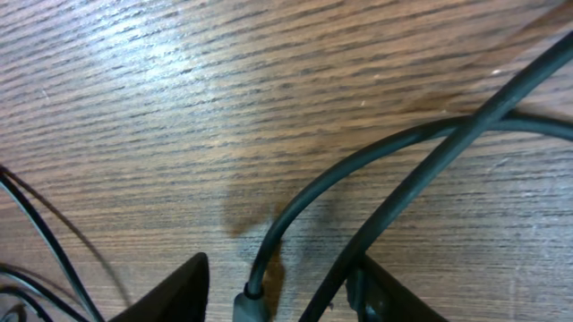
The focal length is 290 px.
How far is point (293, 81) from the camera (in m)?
0.077
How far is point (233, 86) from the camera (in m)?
0.082
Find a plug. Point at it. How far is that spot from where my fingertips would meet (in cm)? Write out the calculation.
Where the fingertips would meet: pixel (283, 266), depth ≈ 9.5 cm
Plug: pixel (253, 302), depth ≈ 10.6 cm
Ahead = object depth - fingertip depth = 10.6 - 9.5 = 1.1 cm
Right of the fingertips ≈ -1.1 cm
Down from the fingertips ≈ 1.8 cm
Straight-line distance = √(ahead² + right² + down²) = √(1.1² + (-1.1)² + 1.8²) = 2.4 cm
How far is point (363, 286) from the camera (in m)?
0.082
